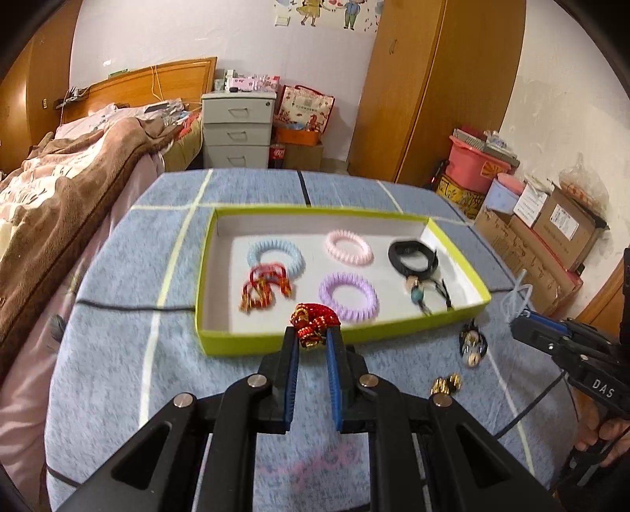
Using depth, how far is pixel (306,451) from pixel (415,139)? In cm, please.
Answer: Approximately 117.7 cm.
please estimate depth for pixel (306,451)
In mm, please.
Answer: Approximately 123 mm.
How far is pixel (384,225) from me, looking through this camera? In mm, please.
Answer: Approximately 295 mm.
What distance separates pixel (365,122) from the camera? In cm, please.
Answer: Approximately 135.2 cm.
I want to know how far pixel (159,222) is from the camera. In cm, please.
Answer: Approximately 25.2 cm.
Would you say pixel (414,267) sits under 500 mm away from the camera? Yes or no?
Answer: Yes.
